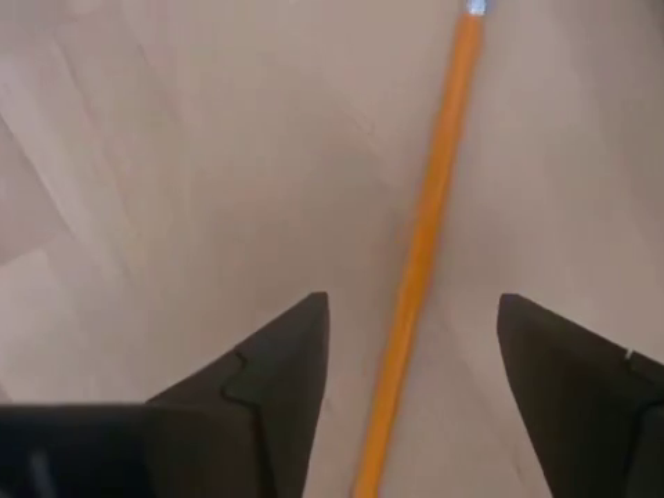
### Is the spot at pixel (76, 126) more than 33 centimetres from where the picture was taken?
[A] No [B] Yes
[A] No

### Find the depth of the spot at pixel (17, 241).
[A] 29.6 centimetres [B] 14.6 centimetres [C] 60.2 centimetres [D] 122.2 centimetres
[B] 14.6 centimetres

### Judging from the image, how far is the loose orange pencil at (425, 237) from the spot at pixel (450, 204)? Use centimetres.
1.3 centimetres

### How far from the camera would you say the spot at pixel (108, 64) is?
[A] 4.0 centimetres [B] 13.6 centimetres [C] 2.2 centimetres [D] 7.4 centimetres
[B] 13.6 centimetres

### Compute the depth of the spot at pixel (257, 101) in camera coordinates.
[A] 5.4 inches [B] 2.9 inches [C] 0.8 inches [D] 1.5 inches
[A] 5.4 inches

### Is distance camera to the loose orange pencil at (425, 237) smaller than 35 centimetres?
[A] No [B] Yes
[B] Yes

